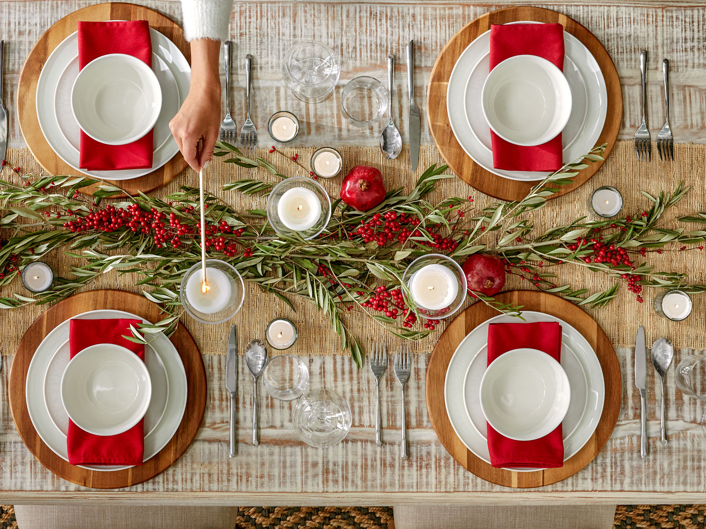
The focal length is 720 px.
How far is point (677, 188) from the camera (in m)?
1.254
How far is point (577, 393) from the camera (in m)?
1.236
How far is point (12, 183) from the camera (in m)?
1.264
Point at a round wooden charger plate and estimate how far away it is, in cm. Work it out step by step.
Pixel: (441, 101)
Endpoints: (434, 141), (606, 52)
Size in pixels = sqrt((606 - 434)**2 + (141 - 52)**2) = 194 px
Physical size ~ 33.7 cm
Depth = focal length * physical size / size in pixels = 720 * 33.7 / 194 = 125.1 cm
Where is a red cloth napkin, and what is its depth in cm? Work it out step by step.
Pixel: (95, 49)
Endpoints: (113, 21), (116, 168)
Size in pixels = sqrt((116 - 113)**2 + (168 - 21)**2) = 147 px
Physical size ~ 25.5 cm
Depth = focal length * physical size / size in pixels = 720 * 25.5 / 147 = 124.9 cm
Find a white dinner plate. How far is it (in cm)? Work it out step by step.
Pixel: (52, 428)
Endpoints: (25, 382), (185, 397)
Size in pixels = sqrt((185 - 25)**2 + (397 - 382)**2) = 161 px
Physical size ~ 27.6 cm
Depth = focal length * physical size / size in pixels = 720 * 27.6 / 161 = 123.4 cm
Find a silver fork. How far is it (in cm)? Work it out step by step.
Pixel: (643, 129)
Endpoints: (643, 50), (643, 159)
Size in pixels = 159 - 50 = 109 px
Physical size ~ 19.0 cm
Depth = focal length * physical size / size in pixels = 720 * 19.0 / 109 = 125.5 cm
